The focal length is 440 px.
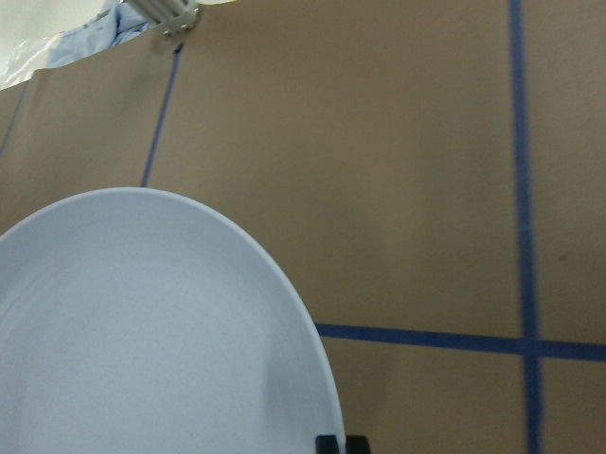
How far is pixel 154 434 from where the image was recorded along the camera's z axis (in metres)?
0.187

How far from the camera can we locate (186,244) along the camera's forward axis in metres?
0.196

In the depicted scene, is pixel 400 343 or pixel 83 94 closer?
pixel 400 343

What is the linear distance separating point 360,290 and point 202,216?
0.585ft

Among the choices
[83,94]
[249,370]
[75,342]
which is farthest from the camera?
[83,94]

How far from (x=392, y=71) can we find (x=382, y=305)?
0.210 meters

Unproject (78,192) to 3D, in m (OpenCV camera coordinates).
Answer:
(-0.297, -0.044, 0.576)

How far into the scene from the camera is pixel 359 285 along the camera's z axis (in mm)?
337

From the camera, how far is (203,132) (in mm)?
492

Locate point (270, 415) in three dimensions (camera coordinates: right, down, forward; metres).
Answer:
(-0.014, 0.077, 0.178)

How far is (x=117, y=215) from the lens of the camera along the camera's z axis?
19.8 cm

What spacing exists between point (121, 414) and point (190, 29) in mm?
516

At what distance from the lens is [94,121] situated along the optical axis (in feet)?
2.029

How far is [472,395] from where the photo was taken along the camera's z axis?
0.274 metres

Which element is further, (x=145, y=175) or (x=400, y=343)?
(x=145, y=175)

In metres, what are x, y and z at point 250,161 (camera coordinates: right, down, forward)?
(-0.054, -0.065, 0.441)

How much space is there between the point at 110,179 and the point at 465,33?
434mm

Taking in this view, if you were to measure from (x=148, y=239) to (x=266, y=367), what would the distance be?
0.078 m

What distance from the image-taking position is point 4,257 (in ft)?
0.657

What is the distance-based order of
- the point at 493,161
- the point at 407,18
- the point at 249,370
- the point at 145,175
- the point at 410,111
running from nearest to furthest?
1. the point at 249,370
2. the point at 493,161
3. the point at 410,111
4. the point at 407,18
5. the point at 145,175

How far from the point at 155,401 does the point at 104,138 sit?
489mm

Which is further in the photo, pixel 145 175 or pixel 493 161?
pixel 145 175

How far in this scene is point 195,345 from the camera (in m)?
0.192
